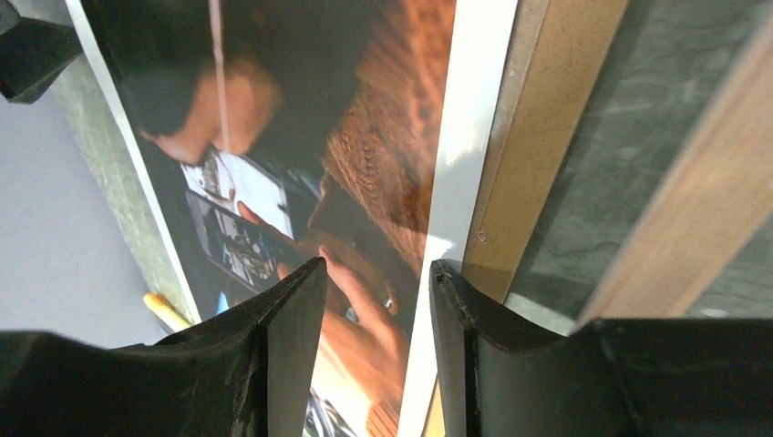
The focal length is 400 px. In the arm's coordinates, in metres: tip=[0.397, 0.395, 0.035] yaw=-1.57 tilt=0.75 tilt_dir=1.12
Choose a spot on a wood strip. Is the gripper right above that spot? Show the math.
Wood strip: pixel (709, 208)
Where the gripper would land: (404, 247)
Error right in the picture ≈ 0.086 m
Error up in the picture ≈ 0.048 m
Picture right, in the arm's axes = (cos(yaw), sin(yaw)) = (cos(-1.57), sin(-1.57)) = (0.001, -1.000)
Picture up, in the arm's axes = (-sin(yaw), cos(yaw)) = (1.000, 0.001)
Move = error right × picture right + error up × picture up = 0.086 × (0.001, -1.000) + 0.048 × (1.000, 0.001) = (0.048, -0.086) m
Goal = tip + move = (0.397, 0.395) + (0.048, -0.086) = (0.445, 0.309) m
Length of the move = √(0.048² + (-0.086)²) = 0.098 m
Lined up (within 0.02 m)? 0.098 ≥ 0.02, so no
